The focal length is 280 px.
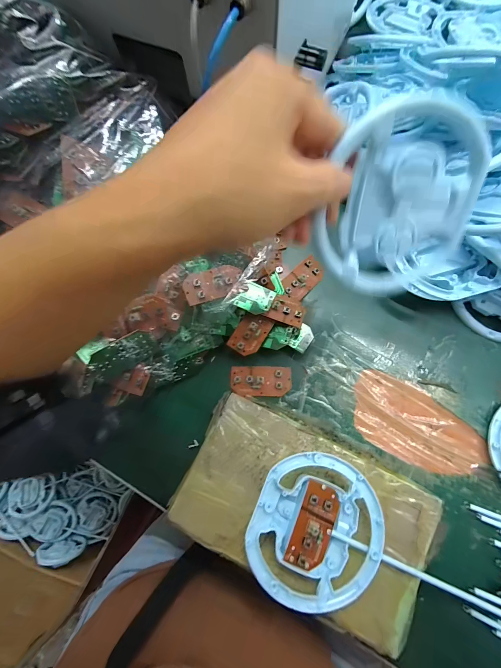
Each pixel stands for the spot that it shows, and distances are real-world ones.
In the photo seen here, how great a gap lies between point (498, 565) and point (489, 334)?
207 millimetres

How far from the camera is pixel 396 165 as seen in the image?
0.154 meters

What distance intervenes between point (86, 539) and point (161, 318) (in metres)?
0.748

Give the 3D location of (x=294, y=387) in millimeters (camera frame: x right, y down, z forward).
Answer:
(45, 54, 286)

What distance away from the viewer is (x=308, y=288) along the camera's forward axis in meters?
0.309

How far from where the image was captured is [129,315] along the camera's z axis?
0.817 feet

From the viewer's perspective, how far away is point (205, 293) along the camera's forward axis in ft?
0.850

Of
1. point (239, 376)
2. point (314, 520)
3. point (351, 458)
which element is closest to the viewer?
point (314, 520)

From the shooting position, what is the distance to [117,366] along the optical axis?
255 mm

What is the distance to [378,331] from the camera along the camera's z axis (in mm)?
303

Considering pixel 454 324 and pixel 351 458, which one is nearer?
pixel 351 458

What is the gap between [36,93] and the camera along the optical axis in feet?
0.718

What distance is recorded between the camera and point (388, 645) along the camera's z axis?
0.211 metres

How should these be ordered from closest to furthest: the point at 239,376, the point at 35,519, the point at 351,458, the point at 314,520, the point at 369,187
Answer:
the point at 369,187 → the point at 314,520 → the point at 351,458 → the point at 239,376 → the point at 35,519

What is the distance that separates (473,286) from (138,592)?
1.529 feet

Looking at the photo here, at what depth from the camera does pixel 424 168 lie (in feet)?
0.514

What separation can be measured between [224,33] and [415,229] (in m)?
0.178

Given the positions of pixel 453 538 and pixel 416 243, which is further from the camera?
pixel 453 538

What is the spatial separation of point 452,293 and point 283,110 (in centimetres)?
23.8

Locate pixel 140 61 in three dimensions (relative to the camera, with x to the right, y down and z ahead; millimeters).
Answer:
(-109, -271, 281)

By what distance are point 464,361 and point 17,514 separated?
0.951 meters

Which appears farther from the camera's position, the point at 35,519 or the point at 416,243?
the point at 35,519

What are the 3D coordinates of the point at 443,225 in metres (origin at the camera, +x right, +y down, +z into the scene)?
(0.121, -0.068, 0.177)
